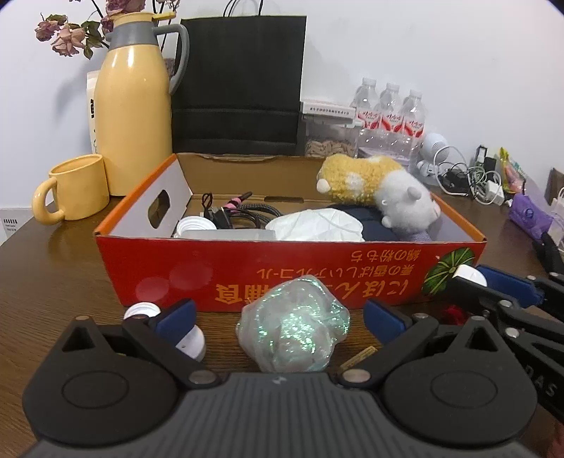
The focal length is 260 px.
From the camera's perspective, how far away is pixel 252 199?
1.259 ft

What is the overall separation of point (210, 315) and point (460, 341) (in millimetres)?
172

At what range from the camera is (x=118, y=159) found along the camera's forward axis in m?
0.34

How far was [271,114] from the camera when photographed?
46.2 centimetres

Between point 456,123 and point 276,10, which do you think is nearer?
point 276,10

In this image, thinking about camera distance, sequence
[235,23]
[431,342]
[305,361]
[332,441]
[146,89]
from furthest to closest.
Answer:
1. [235,23]
2. [146,89]
3. [305,361]
4. [431,342]
5. [332,441]

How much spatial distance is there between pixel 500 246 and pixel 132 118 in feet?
2.08

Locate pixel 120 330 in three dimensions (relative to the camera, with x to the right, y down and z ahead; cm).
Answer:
(-6.1, 3.6, 8.2)

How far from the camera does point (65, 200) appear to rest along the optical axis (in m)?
0.28

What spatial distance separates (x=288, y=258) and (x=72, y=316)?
7.63 inches

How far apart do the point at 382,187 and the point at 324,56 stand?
0.43 m

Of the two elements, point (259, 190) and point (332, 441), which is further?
point (259, 190)

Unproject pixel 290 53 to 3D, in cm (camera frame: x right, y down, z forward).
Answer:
(1.9, -33.4, 40.0)

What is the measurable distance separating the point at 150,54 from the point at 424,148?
2.046 ft

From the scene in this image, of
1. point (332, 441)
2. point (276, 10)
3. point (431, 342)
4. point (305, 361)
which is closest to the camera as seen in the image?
point (332, 441)

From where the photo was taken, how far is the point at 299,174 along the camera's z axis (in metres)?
0.37

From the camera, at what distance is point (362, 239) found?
0.22 m

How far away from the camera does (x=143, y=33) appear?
27.9 cm

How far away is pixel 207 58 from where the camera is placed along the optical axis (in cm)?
41.0

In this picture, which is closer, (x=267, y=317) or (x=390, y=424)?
(x=390, y=424)

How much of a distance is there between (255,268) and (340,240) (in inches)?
3.46

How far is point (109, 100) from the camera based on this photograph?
29.6 cm

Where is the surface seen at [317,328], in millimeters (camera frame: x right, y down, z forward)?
(20, 51, 136)
